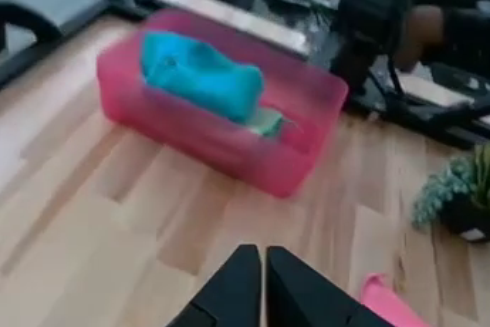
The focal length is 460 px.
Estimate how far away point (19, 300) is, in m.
0.338
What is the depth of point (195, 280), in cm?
38.9
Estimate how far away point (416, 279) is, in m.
0.455
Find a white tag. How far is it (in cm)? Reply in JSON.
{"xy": [472, 235], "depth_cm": 49.8}
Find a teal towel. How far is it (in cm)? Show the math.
Pixel: (188, 68)
Opposite edges: (143, 48), (259, 99)
Size in the image = √((259 - 143)² + (99 - 48)²) = 127 px
Real size ≈ 13.7 cm
Depth = focal length · real size / size in the image = 460 · 13.7 / 127 = 49.6 cm
